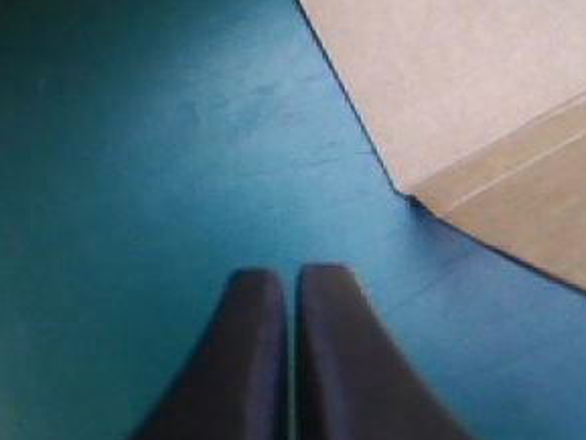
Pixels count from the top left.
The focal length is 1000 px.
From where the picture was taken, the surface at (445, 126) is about 20cm away.
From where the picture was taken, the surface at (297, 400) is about 11cm away.
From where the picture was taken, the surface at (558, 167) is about 17cm away.
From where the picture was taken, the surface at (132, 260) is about 19cm away.
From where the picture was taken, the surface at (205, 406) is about 9cm away.
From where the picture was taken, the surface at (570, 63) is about 20cm away.
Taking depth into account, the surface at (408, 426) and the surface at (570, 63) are 13cm apart.
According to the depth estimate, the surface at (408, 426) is 8cm from the camera.
